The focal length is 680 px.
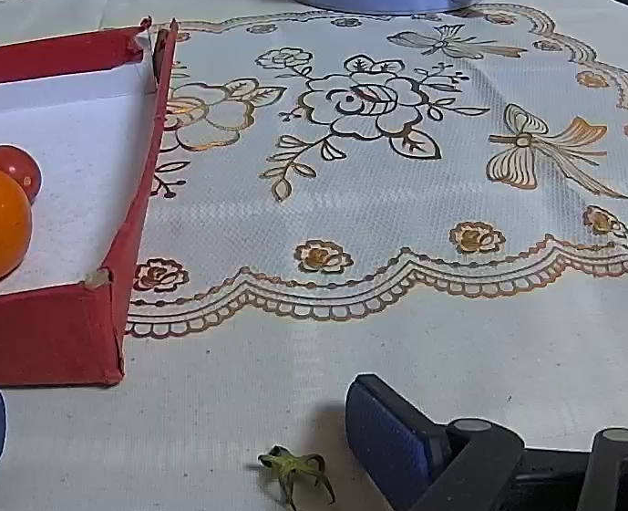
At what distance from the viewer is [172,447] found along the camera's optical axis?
0.526 ft

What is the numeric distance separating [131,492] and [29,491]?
0.084ft

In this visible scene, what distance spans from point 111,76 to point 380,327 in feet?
0.632

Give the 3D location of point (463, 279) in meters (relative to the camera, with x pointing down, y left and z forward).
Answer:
(0.008, -0.047, 0.209)

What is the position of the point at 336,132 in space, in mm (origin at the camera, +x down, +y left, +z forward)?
(-52, -10, 287)

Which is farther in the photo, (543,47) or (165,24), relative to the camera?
(165,24)

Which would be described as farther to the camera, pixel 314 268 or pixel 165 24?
pixel 165 24

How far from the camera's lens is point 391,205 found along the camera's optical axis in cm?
24.2

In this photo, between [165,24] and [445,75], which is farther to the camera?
[165,24]

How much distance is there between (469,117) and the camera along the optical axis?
0.969 ft

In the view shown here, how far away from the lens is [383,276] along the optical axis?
0.695ft

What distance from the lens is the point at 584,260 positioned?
0.708 ft

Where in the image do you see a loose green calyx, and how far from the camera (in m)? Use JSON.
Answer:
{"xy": [296, 473], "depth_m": 0.154}

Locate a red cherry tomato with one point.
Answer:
(14, 170)

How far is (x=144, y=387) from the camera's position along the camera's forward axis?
0.177m

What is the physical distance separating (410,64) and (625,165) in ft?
0.417

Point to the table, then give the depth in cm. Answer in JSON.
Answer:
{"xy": [367, 354], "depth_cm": 18.6}

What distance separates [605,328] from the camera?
0.190m

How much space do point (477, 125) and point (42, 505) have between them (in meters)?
0.229

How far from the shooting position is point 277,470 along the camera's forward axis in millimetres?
155
